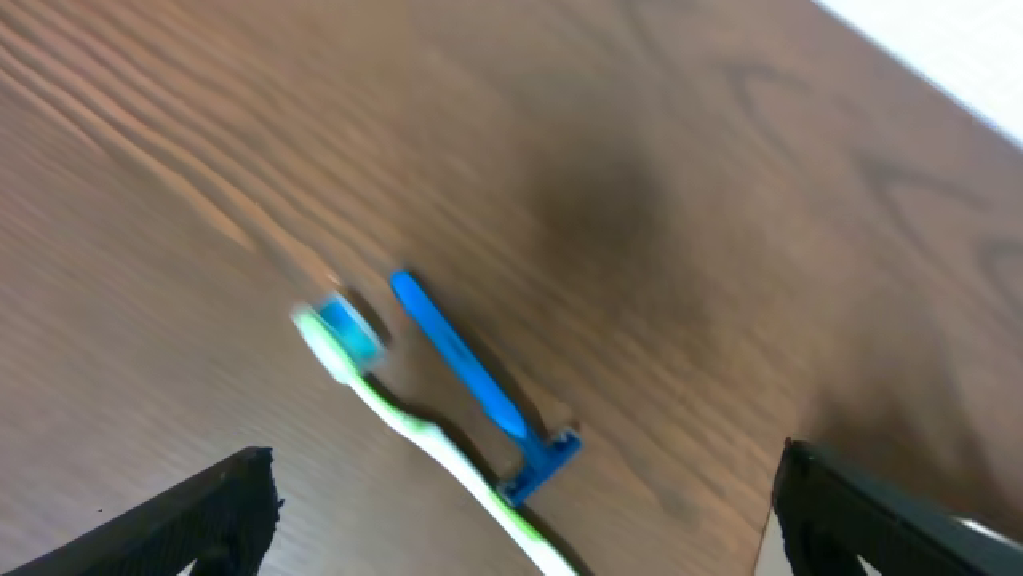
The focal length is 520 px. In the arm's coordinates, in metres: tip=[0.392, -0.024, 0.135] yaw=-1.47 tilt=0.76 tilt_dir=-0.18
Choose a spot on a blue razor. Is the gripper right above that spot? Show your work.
Blue razor: at (545, 455)
Spot straight below the gripper: (431, 448)
Offset right in the picture: about 0.050 m
Offset up in the picture: about -0.003 m
Picture right, in the arm's axes = (cos(yaw), sin(yaw)) = (cos(-1.47), sin(-1.47)) = (0.101, -0.995)
Picture up, in the arm's axes = (-sin(yaw), cos(yaw)) = (0.995, 0.101)
Move = offset right * picture right + offset up * picture up = 0.050 * (0.101, -0.995) + (-0.003) * (0.995, 0.101) = (0.002, -0.050) m
Goal = tip + move = (0.392, -0.024) + (0.002, -0.050) = (0.394, -0.074) m
Distance to move = sqrt(0.002^2 + (-0.050)^2) = 0.050 m
Lined up (within 0.02 m)? 0.050 >= 0.02, so no
